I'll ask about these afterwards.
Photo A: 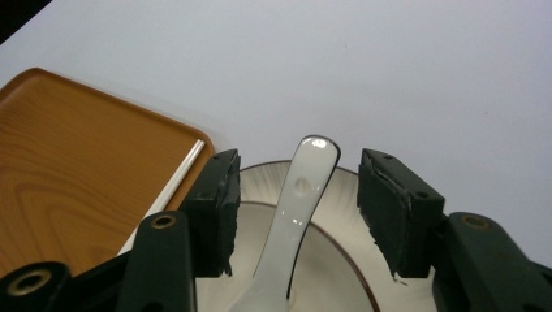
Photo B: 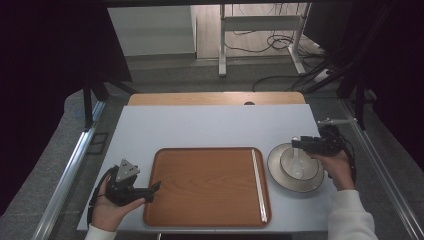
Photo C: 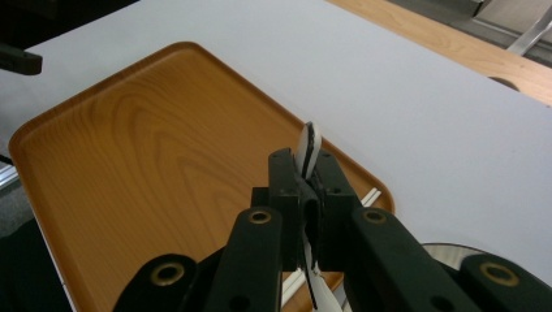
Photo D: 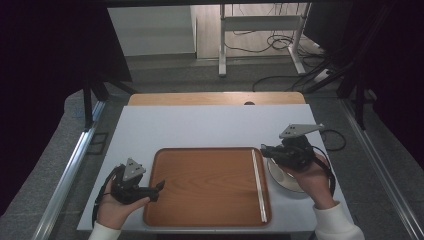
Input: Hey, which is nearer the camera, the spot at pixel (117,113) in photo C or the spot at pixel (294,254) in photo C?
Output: the spot at pixel (294,254) in photo C
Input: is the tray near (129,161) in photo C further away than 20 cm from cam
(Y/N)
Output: Y
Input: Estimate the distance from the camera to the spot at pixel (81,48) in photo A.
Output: 41 cm
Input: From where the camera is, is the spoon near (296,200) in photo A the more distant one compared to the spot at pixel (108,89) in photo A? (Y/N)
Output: N
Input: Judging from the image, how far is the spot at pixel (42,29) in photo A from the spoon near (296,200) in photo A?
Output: 59 cm
